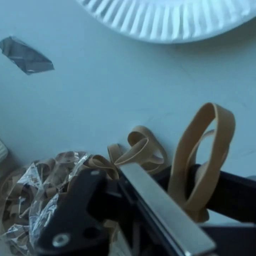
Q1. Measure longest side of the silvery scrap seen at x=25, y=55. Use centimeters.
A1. 6.2 centimeters.

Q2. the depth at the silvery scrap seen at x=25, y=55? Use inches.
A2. 12.1 inches.

